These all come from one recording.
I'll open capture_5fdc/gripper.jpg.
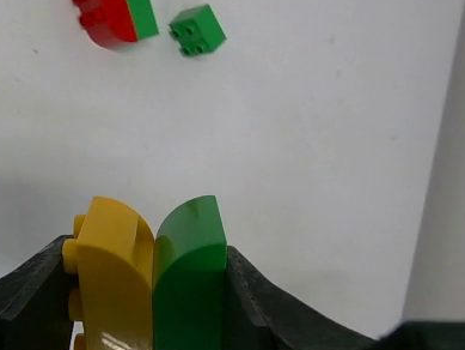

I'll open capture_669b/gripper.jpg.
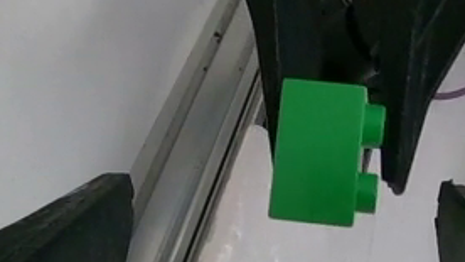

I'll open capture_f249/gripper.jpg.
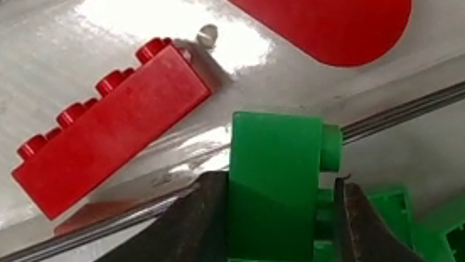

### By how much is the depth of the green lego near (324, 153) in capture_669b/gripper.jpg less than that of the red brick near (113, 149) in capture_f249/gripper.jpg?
1.8 inches.

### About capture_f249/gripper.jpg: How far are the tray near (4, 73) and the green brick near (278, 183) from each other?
5.3 inches.

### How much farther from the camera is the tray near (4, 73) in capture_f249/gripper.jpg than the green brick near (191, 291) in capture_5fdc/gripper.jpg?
4.0 inches.

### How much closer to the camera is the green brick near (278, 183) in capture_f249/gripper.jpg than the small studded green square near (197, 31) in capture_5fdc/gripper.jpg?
8.4 inches.

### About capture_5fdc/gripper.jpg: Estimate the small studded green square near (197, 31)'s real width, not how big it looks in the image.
1.4 inches.

